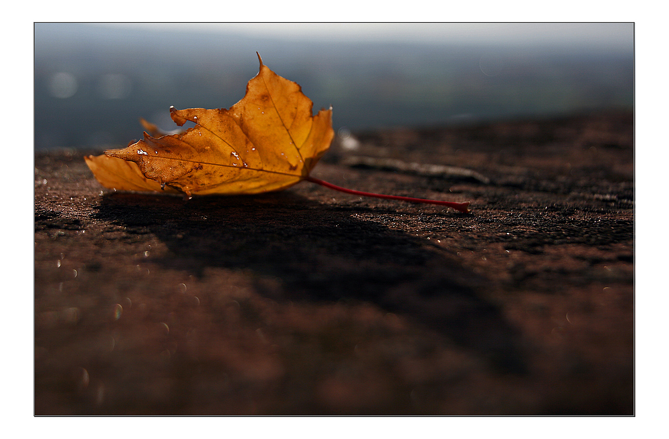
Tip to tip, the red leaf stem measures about 6.5 centimeters.
